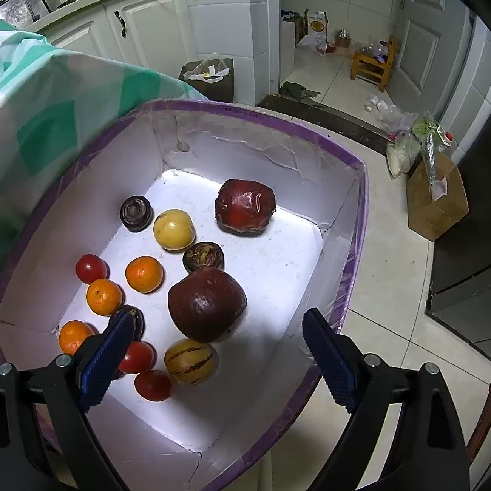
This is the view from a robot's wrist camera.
- Identify whichever of the yellow fruit and the striped yellow melon lies farther from the camera.
- The yellow fruit
- I'm about to grab the yellow fruit. How wide is it?
- 1.7in
